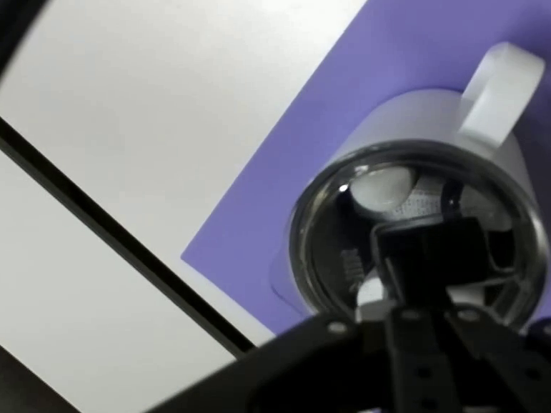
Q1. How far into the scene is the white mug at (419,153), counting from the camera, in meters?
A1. 0.159 m

